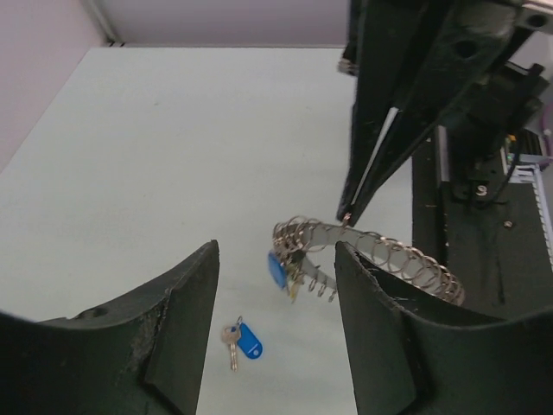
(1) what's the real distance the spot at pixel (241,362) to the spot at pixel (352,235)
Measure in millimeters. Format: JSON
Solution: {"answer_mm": 259}
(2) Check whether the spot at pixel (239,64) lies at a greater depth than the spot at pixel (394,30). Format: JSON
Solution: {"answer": true}
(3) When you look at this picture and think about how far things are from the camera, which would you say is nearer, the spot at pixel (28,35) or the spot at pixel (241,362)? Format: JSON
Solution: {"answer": "spot at pixel (241,362)"}
